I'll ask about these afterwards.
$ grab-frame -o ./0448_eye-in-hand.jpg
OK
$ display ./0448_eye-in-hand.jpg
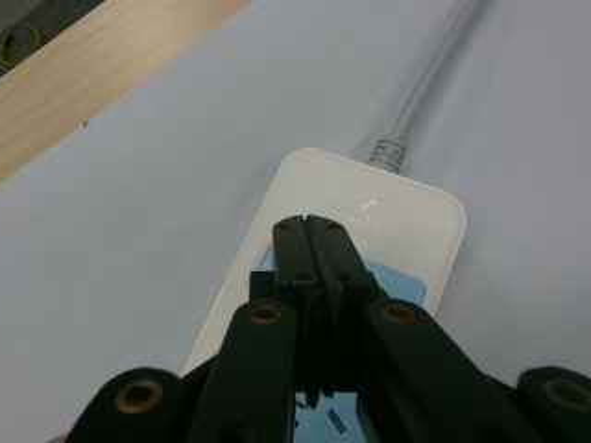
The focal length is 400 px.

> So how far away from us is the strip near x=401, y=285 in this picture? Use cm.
~13.7 centimeters.
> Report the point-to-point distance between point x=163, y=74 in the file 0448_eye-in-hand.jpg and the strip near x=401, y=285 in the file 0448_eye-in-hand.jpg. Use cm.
~17.1 centimeters.
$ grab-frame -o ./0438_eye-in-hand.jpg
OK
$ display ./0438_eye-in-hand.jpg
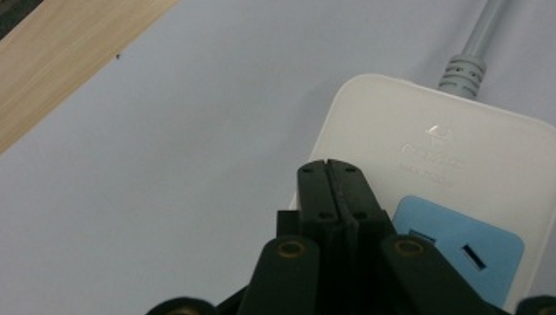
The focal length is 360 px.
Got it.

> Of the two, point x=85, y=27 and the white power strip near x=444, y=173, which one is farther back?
Point x=85, y=27.
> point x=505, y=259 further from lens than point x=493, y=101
Nope.
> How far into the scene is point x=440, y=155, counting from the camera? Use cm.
~10.4 centimeters.
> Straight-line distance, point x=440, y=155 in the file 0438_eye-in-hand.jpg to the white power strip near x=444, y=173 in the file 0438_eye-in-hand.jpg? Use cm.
~0.6 centimeters.
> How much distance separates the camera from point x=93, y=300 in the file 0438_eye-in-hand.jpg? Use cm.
~16.8 centimeters.
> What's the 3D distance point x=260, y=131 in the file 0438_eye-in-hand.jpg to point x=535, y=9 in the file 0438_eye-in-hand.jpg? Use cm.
~11.9 centimeters.
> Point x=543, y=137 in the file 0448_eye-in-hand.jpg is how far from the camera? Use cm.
~17.6 centimeters.
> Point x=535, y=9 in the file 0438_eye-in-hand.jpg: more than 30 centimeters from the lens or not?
Nope.
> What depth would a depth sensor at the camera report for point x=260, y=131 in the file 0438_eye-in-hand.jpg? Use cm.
~15.9 centimeters.
